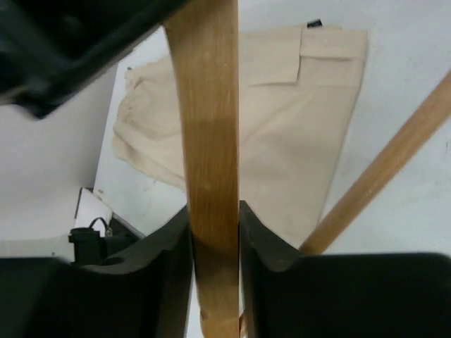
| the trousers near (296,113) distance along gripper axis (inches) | 8.1 |
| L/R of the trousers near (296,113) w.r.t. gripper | right |
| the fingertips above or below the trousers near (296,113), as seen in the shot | below |
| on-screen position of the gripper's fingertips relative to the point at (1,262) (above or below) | above |
